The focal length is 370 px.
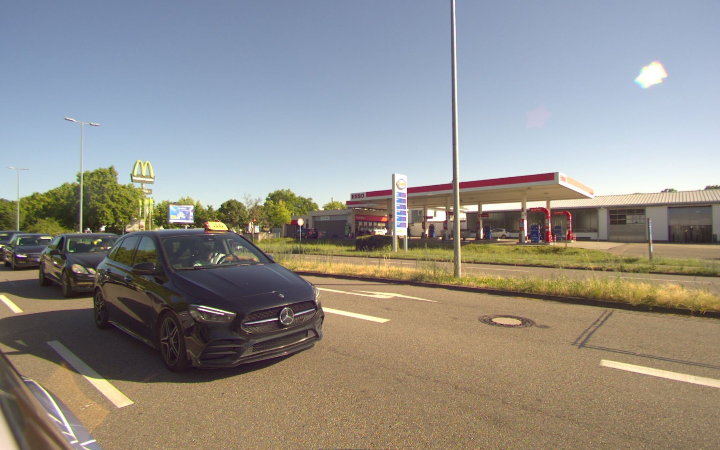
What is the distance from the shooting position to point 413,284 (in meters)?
9.80

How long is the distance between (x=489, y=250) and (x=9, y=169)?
61.5m

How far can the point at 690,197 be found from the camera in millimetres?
45365

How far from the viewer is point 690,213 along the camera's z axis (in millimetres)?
43042

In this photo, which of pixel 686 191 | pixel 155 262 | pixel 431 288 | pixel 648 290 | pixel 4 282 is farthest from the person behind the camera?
pixel 686 191

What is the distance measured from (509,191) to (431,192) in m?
7.43

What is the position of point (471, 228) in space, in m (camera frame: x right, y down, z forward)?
(19.22, 0.78, 61.64)

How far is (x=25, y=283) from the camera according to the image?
11.6 m

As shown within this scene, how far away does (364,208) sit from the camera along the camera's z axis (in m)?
57.0

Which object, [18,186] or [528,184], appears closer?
[528,184]

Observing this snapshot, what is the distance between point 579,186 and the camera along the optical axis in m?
36.6

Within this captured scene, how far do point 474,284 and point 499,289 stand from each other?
0.61 meters

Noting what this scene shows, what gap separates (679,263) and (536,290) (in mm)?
16740

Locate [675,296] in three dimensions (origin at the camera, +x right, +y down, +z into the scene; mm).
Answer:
(5773, 1266, 6726)

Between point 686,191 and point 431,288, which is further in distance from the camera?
point 686,191

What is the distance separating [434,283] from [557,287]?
2.77m

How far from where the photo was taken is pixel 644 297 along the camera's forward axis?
7002 millimetres

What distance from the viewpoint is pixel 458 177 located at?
983cm

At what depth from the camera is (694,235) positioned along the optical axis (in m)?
46.0

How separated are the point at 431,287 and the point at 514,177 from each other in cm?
2713

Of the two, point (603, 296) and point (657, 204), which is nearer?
point (603, 296)

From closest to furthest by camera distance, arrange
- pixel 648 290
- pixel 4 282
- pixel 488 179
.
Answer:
pixel 648 290, pixel 4 282, pixel 488 179

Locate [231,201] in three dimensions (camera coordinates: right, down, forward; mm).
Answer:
(-24284, -4293, 73610)
